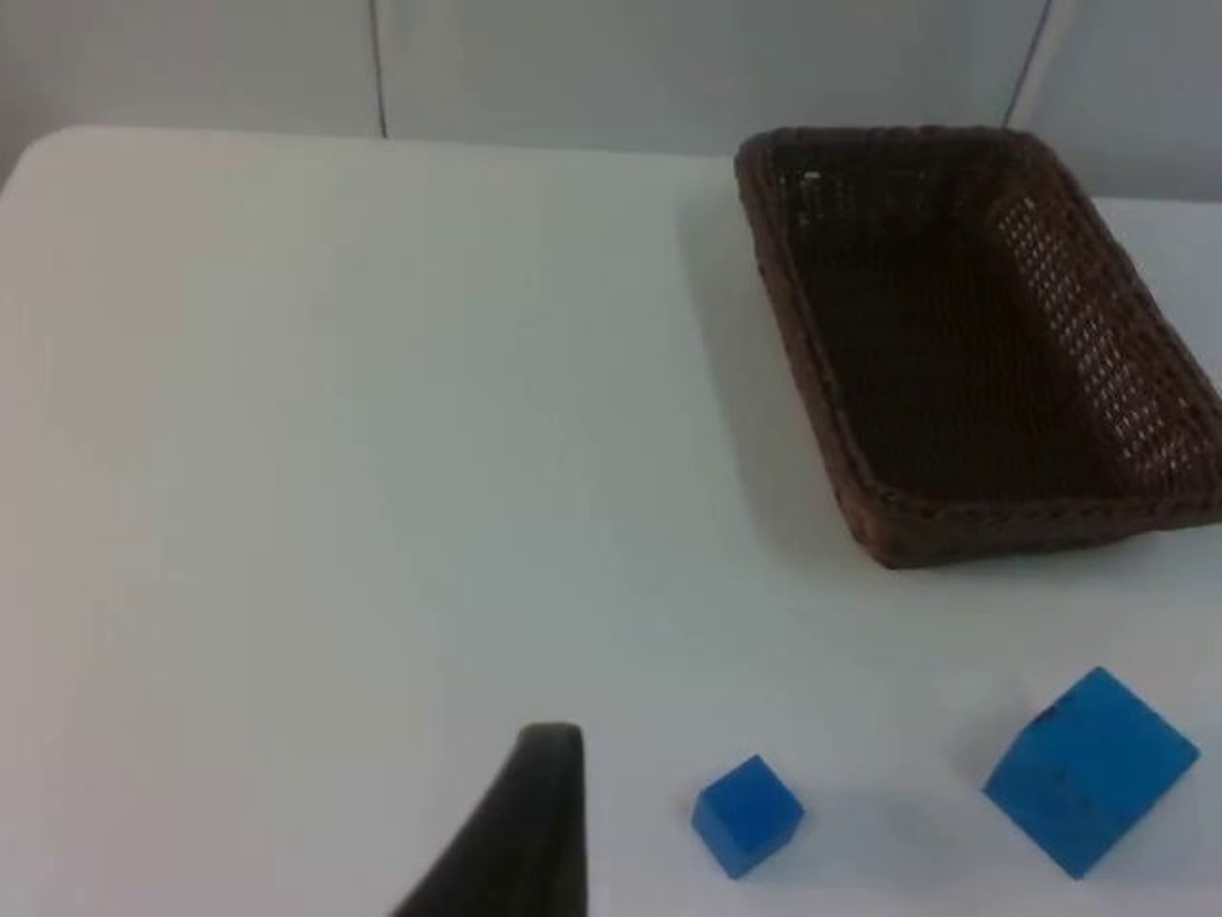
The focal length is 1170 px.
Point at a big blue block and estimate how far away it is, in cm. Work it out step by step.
Pixel: (1096, 759)
Endpoints: (1027, 831), (1147, 706)
Apparent size = √((1147 - 1027)² + (831 - 706)²) = 173 px
Physical size ≈ 6.8 cm
Distance from the camera = focal length × physical size / apparent size = 1170 × 6.8 / 173 = 46.0 cm
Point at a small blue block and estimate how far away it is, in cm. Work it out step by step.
Pixel: (749, 812)
Endpoints: (707, 843), (786, 786)
Apparent size = √((786 - 707)² + (843 - 786)²) = 97 px
Physical size ≈ 3.8 cm
Distance from the camera = focal length × physical size / apparent size = 1170 × 3.8 / 97 = 45.8 cm
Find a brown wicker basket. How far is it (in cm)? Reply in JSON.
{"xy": [1007, 400], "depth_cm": 62.7}
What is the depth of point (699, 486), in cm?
57.5
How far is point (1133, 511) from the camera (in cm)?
50.8
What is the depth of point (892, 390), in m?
0.625
